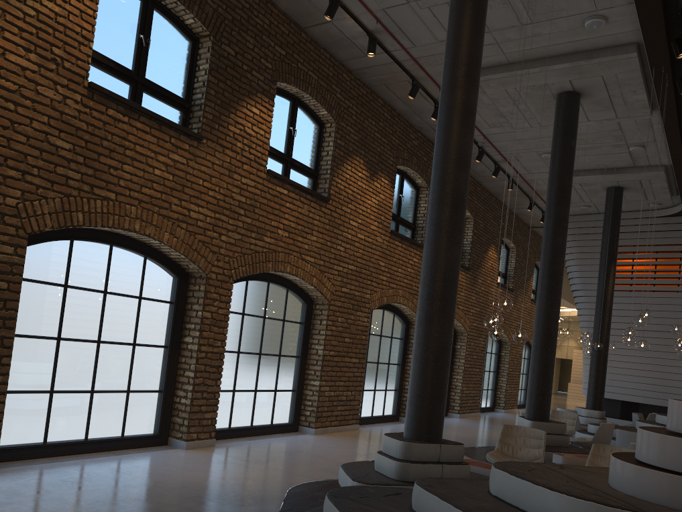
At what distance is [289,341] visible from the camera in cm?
960

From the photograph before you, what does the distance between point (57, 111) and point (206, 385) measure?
11.9 feet

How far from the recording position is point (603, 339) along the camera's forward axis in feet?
45.2

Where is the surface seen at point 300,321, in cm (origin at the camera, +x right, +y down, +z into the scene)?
(-68, 109, 986)

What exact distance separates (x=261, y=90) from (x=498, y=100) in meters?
4.36

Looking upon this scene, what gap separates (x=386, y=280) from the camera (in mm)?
11589

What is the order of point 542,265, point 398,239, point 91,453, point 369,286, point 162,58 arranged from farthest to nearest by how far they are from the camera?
1. point 398,239
2. point 369,286
3. point 542,265
4. point 162,58
5. point 91,453

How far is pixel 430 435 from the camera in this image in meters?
5.45

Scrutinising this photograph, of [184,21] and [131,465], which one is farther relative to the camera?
[184,21]

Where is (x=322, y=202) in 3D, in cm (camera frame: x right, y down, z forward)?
(-29, -86, 971)

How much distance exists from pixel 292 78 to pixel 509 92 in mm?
3697

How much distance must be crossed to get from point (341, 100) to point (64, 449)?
682cm

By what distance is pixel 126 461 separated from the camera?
6.24m

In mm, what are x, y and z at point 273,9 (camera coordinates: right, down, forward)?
(-937, -3407, 8650)

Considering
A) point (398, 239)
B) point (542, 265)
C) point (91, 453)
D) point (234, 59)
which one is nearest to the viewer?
point (91, 453)

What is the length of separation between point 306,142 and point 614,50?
466cm

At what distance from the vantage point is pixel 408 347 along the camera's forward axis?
13115 millimetres

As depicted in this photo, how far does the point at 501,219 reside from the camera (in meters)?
17.3

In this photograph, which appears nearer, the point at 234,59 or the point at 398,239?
the point at 234,59

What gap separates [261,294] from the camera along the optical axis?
29.5 feet

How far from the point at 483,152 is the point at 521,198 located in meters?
4.28

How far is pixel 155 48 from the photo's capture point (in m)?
7.26
